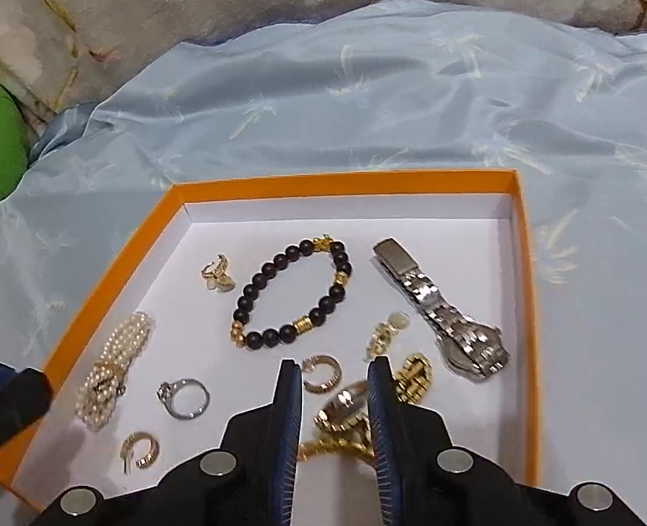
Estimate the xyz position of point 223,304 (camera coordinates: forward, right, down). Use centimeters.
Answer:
(23.6, -5.2, 2.2)

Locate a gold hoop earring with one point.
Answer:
[142,450]

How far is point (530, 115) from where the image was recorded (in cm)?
26.8

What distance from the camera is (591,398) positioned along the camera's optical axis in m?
0.15

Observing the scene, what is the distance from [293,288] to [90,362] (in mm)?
113

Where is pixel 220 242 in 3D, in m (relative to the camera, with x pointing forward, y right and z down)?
(0.273, -0.062, -0.013)

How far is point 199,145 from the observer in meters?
0.36

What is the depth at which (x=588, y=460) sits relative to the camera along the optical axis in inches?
5.29

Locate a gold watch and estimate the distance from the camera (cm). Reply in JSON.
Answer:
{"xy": [354, 406], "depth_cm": 16.2}

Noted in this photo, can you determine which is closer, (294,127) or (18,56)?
(294,127)

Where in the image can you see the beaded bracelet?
[289,293]

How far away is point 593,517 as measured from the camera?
0.06 meters

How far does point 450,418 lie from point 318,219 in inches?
5.57

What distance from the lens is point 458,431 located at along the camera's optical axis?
0.518 feet

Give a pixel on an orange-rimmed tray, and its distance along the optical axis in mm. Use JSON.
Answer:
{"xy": [525, 282], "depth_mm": 170}

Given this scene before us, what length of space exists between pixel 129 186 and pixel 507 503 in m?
0.37

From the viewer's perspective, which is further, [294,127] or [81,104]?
[81,104]

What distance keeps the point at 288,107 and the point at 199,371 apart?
8.86 inches

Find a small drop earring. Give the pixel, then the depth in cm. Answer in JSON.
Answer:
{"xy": [383, 334], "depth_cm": 19.6}

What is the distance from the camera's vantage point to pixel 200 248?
0.899 feet

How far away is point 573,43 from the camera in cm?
27.2

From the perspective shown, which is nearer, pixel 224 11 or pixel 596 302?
pixel 596 302
